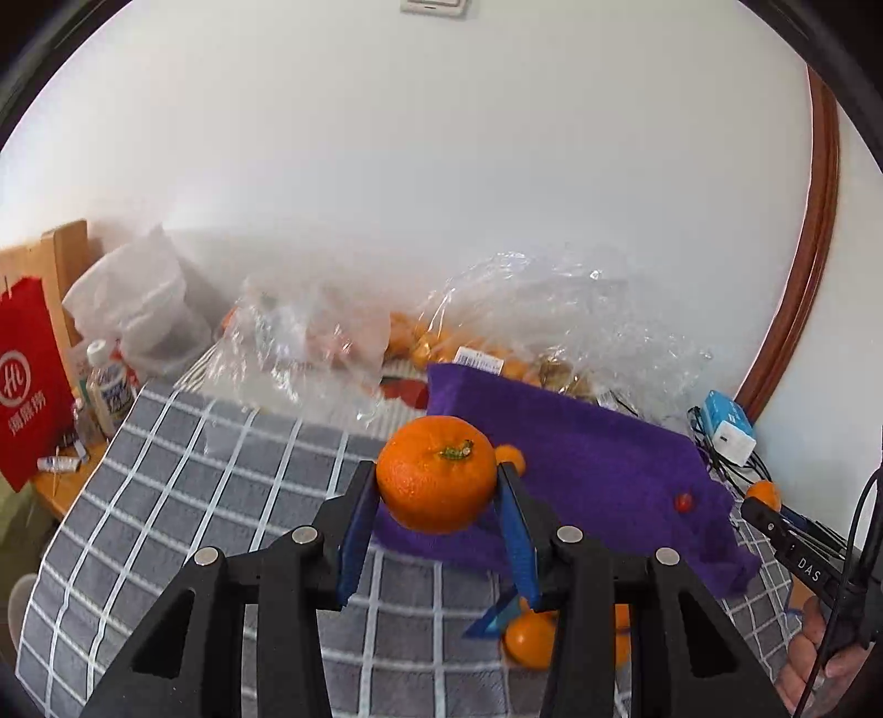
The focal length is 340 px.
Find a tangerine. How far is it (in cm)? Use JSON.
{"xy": [436, 475], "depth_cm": 10.0}
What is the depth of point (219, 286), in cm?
46.1
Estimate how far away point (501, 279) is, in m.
0.403
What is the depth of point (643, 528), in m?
0.263
